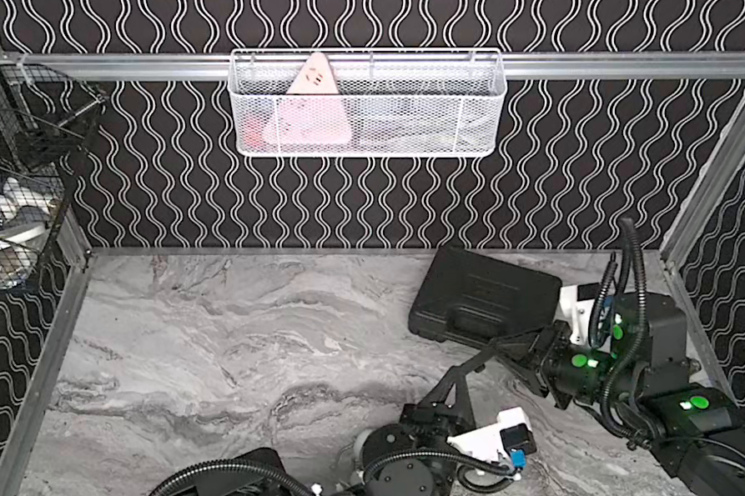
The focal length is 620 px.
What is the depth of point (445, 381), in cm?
78.5
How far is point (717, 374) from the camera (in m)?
1.11
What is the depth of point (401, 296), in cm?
116.8
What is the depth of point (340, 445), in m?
0.96
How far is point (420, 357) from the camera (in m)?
1.08
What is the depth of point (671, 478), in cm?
57.5
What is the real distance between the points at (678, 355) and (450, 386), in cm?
27.1
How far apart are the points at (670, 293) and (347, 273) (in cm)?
61.6
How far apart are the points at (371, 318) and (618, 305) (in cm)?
55.4
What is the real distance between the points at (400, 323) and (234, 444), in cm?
36.4
